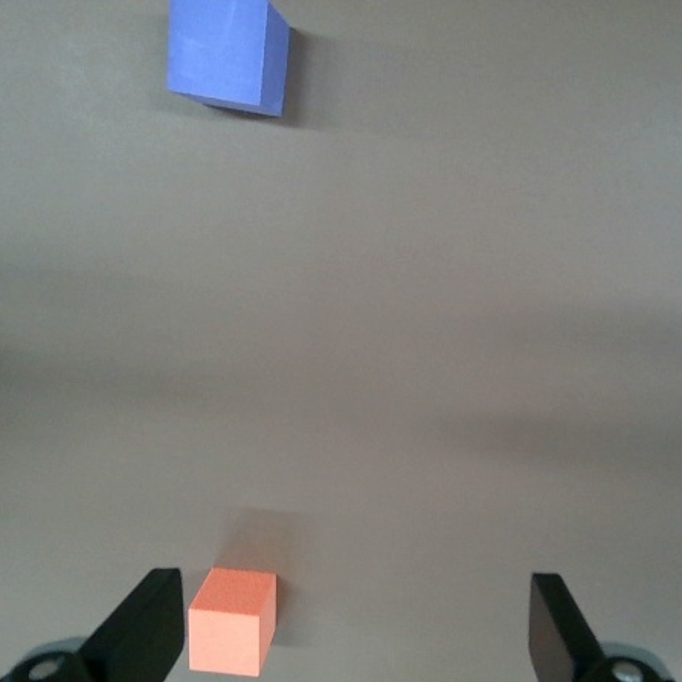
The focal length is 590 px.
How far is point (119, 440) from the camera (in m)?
0.508
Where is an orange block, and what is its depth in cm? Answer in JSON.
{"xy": [232, 611], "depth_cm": 49.4}
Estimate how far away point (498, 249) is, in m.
0.451
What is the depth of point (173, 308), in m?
0.472
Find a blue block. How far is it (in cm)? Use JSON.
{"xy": [229, 45], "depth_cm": 36.2}
